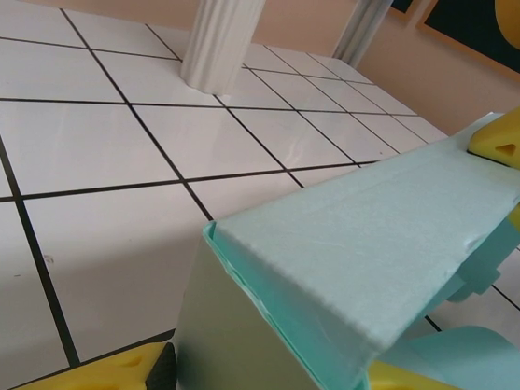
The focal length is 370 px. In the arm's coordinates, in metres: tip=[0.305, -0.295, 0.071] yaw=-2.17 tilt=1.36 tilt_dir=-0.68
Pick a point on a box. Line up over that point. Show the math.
Box: at (345, 253)
Going straight down, the gripper lands at: (238, 360)
Error right in the picture ≈ 0.007 m
Error up in the picture ≈ 0.000 m
Picture right, in the arm's axes = (cos(yaw), sin(yaw)) = (cos(-2.17), sin(-2.17)) = (-0.564, -0.826)
Picture up, in the arm's axes = (-sin(yaw), cos(yaw)) = (0.826, -0.564)
Move = error right × picture right + error up × picture up = 0.007 × (-0.564, -0.826) + 0.000 × (0.826, -0.564) = (-0.004, -0.006) m
New position = tip + move = (0.305, -0.295) + (-0.004, -0.006) = (0.301, -0.301) m
Length of the move = √((-0.004)² + (-0.006)²) = 0.007 m
Lined up before moving (within 0.02 m)? 0.007 < 0.02, so yes
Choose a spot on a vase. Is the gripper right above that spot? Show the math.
Vase: at (220, 42)
Going straight down, the gripper lands at: (238, 360)
Error right in the picture ≈ -0.013 m
Error up in the picture ≈ 0.315 m
Picture right, in the arm's axes = (cos(yaw), sin(yaw)) = (cos(-2.17), sin(-2.17)) = (-0.564, -0.826)
Picture up, in the arm's axes = (-sin(yaw), cos(yaw)) = (0.826, -0.564)
Move = error right × picture right + error up × picture up = -0.013 × (-0.564, -0.826) + 0.315 × (0.826, -0.564) = (0.268, -0.167) m
New position = tip + move = (0.305, -0.295) + (0.268, -0.167) = (0.573, -0.462) m
Length of the move = √(0.268² + (-0.167)²) = 0.316 m
Lined up (within 0.02 m)? 0.316 ≥ 0.02, so no
